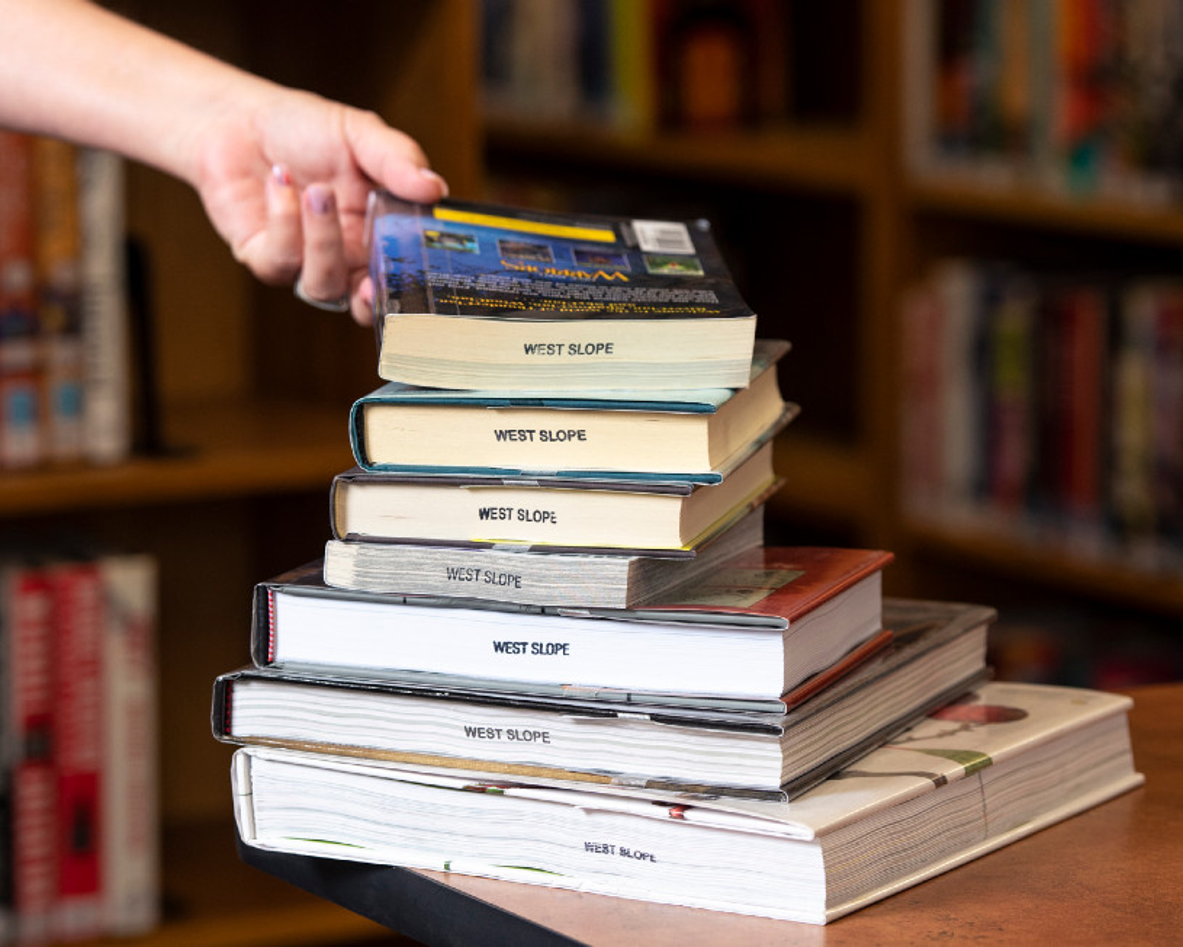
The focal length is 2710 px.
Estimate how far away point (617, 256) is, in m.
1.02
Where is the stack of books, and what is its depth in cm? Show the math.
Position in the image: (613, 610)
Edges: (351, 429), (983, 850)
Size in pixels = sqrt((983 - 351)^2 + (850 - 429)^2) = 759 px
True size ≈ 25.8 cm
Distance from the camera = focal length * true size / size in pixels = 2710 * 25.8 / 759 = 92.1 cm
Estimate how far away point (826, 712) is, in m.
0.91
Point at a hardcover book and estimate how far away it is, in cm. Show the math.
Position in the image: (719, 843)
Edges: (240, 835), (1140, 777)
Size in pixels = sqrt((1140 - 240)^2 + (835 - 777)^2) = 902 px
True size ≈ 30.4 cm
Distance from the camera = focal length * true size / size in pixels = 2710 * 30.4 / 902 = 91.3 cm
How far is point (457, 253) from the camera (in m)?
1.01
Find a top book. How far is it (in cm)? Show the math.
Position in the image: (553, 299)
Edges: (373, 279), (754, 323)
Size in pixels = sqrt((754 - 373)^2 + (323 - 279)^2) = 384 px
True size ≈ 13.5 cm
Distance from the camera = focal length * true size / size in pixels = 2710 * 13.5 / 384 = 95.3 cm
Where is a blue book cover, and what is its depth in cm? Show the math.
Position in the image: (572, 427)
Edges: (350, 440), (794, 414)
Size in pixels = sqrt((794 - 350)^2 + (440 - 414)^2) = 445 px
True size ≈ 15.1 cm
Distance from the camera = focal length * true size / size in pixels = 2710 * 15.1 / 445 = 92.0 cm
